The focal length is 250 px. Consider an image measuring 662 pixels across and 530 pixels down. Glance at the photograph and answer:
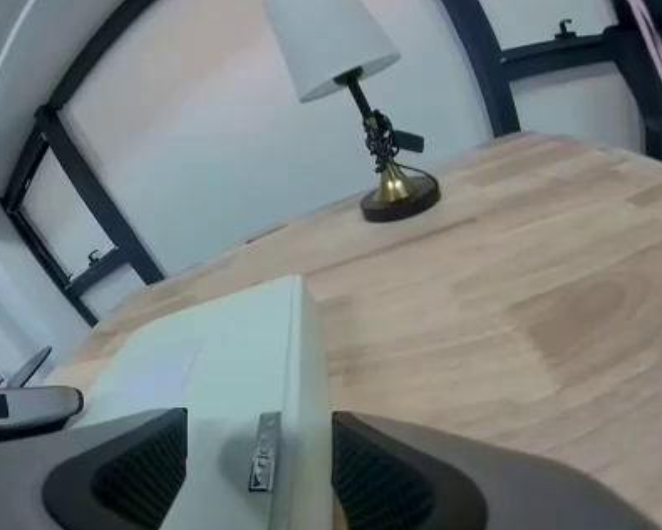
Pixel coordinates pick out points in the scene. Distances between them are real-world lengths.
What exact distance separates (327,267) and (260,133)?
717 mm

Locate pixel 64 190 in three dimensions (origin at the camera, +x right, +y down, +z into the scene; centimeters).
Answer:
(-139.8, -46.4, 87.3)

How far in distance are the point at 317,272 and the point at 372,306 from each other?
0.383 feet

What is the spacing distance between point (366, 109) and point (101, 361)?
25.88 inches

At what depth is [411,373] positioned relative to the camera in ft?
0.536

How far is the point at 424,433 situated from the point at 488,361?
104 mm

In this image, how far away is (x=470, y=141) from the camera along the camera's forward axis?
836 mm

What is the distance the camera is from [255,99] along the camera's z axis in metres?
0.773

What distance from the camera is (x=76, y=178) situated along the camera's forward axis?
787 mm

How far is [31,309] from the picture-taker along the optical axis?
909mm

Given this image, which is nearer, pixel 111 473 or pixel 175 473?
pixel 111 473

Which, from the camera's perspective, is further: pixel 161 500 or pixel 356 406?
pixel 356 406

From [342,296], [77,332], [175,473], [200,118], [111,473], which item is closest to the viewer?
[111,473]

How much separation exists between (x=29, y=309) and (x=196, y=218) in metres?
1.487

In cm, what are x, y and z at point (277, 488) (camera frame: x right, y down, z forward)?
(-1.4, 7.8, 6.8)

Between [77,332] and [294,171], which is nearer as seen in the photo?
[294,171]

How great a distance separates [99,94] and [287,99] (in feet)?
2.749

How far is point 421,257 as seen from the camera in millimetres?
276

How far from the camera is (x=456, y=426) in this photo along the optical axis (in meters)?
0.122

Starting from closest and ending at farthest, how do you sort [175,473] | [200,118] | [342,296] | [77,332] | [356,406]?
[175,473] → [356,406] → [342,296] → [200,118] → [77,332]

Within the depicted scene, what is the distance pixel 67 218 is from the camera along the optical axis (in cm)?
96.4

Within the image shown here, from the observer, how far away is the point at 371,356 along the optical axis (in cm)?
18.8

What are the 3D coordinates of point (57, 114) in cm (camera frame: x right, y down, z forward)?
(-123.0, -79.5, 67.5)
